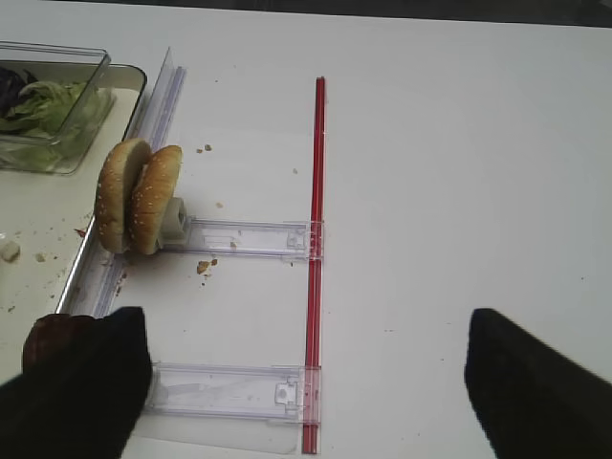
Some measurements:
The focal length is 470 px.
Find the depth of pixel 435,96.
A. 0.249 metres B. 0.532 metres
B
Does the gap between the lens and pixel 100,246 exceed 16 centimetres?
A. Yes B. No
A
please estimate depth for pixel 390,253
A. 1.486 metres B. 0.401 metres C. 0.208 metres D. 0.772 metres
B
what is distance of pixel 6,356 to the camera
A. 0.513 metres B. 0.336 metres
B
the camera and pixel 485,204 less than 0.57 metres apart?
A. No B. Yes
B
